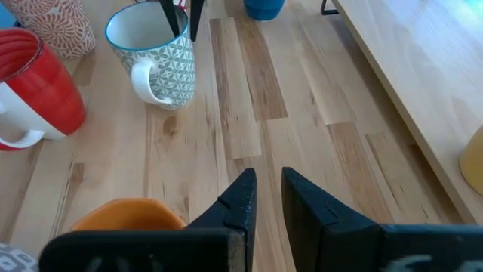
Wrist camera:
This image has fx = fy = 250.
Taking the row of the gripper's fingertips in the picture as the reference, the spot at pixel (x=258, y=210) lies below it.
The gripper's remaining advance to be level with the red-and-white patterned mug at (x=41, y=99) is 14.5cm.
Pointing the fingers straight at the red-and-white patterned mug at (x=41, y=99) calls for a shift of 21.7cm to the left and 0.5cm up.
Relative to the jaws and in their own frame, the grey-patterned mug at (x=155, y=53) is 10.0cm to the left, 4.8cm up and 15.6cm forward.
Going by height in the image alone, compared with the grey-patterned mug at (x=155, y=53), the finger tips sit lower.
